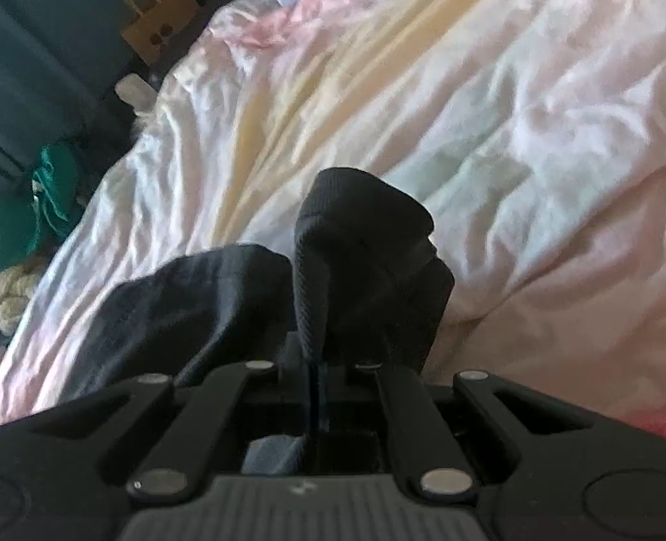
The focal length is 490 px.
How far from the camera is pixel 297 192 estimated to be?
400mm

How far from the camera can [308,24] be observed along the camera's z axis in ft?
1.908

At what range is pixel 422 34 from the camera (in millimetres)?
390

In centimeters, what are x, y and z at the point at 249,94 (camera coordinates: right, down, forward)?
(-9.8, -20.9, 55.1)

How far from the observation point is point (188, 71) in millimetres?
759

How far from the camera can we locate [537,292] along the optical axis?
0.216 metres

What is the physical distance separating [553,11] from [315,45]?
12.30 inches

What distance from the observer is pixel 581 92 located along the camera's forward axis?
0.807ft

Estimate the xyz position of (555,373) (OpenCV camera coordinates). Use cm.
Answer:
(9.4, 4.5, 19.0)

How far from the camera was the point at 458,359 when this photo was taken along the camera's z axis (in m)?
0.226

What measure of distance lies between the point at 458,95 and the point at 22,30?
67.57 inches

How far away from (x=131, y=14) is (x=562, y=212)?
186.5 centimetres

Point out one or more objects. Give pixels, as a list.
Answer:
- black garment (363, 253)

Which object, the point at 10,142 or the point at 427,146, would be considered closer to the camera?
the point at 427,146

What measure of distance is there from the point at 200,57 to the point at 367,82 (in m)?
0.456

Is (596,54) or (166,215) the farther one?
(166,215)

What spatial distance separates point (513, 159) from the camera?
0.262m

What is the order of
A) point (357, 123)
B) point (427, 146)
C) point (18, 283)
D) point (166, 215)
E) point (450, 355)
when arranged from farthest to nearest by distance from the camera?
point (18, 283) → point (166, 215) → point (357, 123) → point (427, 146) → point (450, 355)
